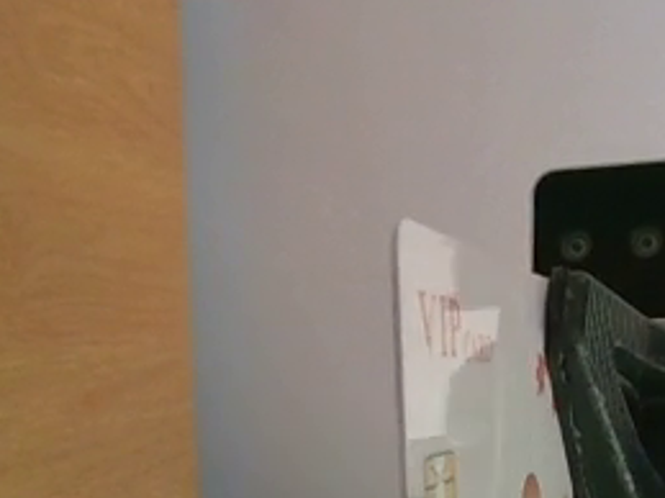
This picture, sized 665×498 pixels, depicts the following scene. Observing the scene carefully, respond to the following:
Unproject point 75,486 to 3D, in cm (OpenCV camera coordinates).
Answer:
(-13.2, 12.4, 53.5)

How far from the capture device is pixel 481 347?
12.2 cm

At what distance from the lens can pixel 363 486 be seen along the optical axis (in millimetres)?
737

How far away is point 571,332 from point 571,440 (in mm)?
20

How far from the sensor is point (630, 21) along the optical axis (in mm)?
719

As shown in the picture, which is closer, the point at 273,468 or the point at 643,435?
the point at 643,435

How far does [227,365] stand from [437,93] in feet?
0.837

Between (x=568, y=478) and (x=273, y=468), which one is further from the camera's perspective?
(x=273, y=468)

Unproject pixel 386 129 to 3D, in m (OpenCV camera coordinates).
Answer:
(0.041, -0.088, 0.747)

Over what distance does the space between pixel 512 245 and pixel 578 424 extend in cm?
57.6

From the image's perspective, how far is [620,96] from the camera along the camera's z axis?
2.350 ft

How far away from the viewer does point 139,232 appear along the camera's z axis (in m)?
0.642

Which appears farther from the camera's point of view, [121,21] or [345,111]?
[345,111]

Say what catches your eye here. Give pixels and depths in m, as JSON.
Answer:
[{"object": "card", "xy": [468, 394], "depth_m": 0.116}]

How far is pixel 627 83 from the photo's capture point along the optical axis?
28.19 inches

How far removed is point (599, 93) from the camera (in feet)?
2.361

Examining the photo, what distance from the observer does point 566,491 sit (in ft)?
0.522

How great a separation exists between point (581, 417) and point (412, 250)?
0.067m
